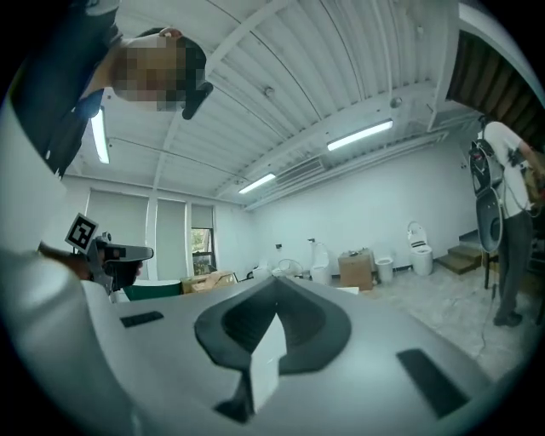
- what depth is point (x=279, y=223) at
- 4.09 meters.
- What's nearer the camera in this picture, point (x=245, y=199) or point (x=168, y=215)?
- Point (x=168, y=215).
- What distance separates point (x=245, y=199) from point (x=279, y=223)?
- 1.51 meters.
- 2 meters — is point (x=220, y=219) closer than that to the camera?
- No.
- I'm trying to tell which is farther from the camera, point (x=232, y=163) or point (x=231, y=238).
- Point (x=231, y=238).
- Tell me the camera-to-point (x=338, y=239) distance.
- 2.97 meters.
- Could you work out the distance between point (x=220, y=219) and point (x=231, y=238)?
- 0.69 meters.
